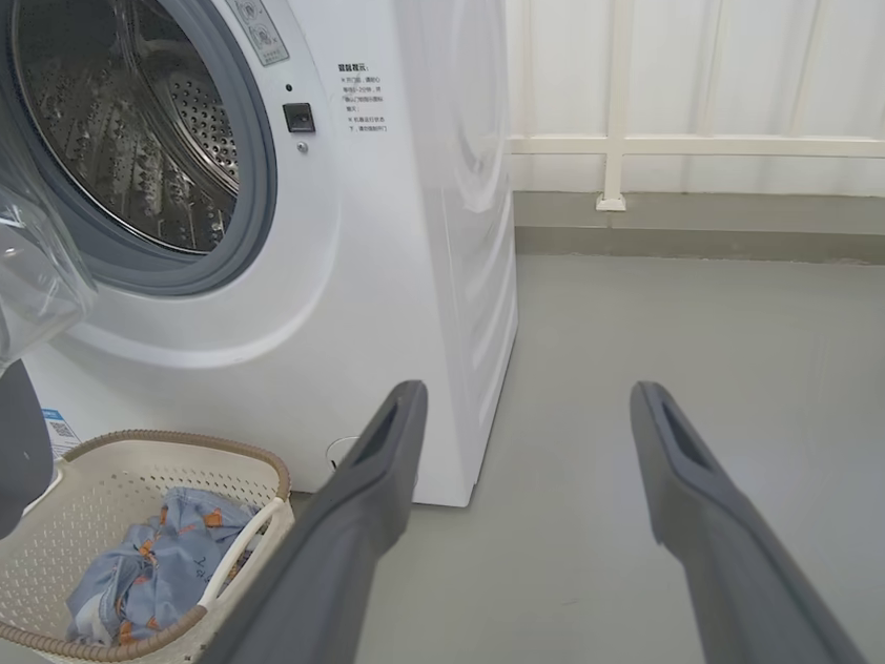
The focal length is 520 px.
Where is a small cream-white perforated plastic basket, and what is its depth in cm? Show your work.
Location: (9, 582)
Edge pixels: (40, 654), (198, 435)
Size in the image = sqrt((198 - 40)^2 + (654 - 435)^2) = 270 px
Real size: about 22.6 cm
Depth = focal length * real size / size in the image = 520 * 22.6 / 270 = 43.5 cm
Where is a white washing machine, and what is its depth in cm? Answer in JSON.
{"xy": [252, 78], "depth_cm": 38.0}
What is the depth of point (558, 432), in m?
0.722
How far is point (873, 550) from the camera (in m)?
0.539
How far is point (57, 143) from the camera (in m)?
0.520
